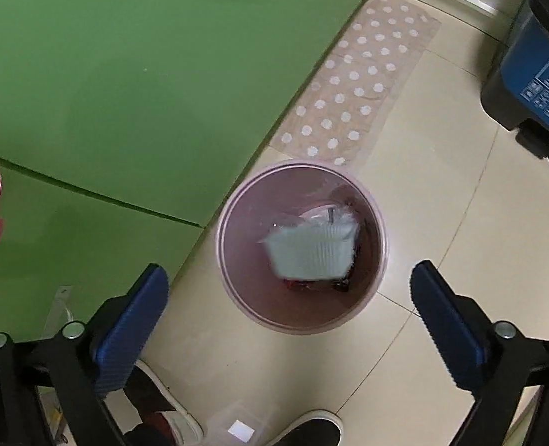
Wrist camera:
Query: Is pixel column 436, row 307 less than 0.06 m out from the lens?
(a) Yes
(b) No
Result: (b) No
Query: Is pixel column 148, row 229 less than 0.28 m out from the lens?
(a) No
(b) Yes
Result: (a) No
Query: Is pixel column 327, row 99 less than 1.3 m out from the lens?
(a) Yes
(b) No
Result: (a) Yes
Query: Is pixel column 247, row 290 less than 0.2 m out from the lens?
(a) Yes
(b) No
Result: (b) No
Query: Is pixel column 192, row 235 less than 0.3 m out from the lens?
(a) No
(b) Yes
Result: (a) No
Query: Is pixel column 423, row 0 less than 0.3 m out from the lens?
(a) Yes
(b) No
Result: (b) No
